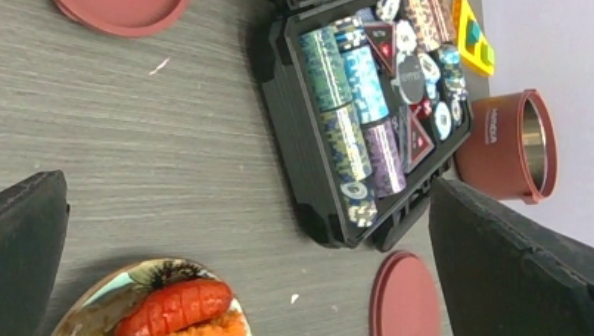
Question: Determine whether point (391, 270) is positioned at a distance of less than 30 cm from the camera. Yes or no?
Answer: No.

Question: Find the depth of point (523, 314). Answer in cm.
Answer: 10.1 cm.

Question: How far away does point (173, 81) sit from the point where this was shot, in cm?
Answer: 48.1 cm.

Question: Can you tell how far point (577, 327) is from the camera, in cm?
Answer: 8.5 cm.

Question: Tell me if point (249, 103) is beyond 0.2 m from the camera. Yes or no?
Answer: Yes.

